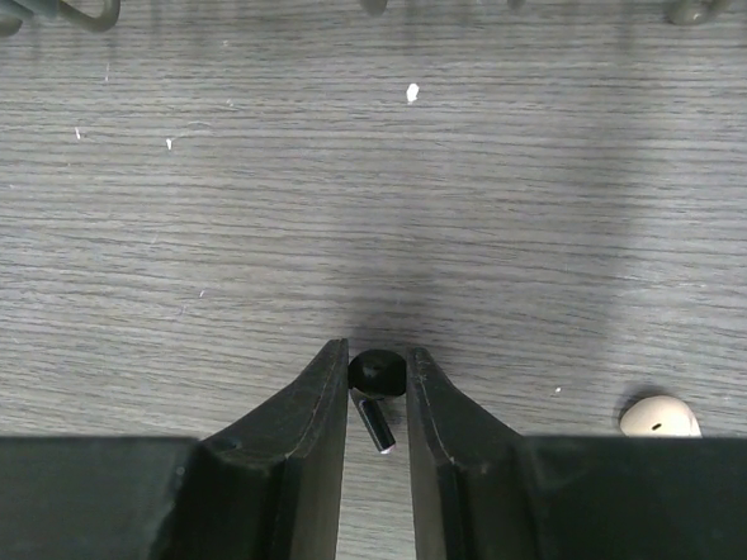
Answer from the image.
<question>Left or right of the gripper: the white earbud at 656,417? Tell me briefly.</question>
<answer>The lateral correction needed for the white earbud at 656,417 is to the right.</answer>
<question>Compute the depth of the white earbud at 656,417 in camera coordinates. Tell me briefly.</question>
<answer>The white earbud at 656,417 is at a depth of 5.2 inches.</answer>
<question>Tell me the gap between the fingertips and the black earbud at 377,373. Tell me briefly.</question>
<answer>Straight-line range from the fingertips to the black earbud at 377,373: 0.2 inches.</answer>
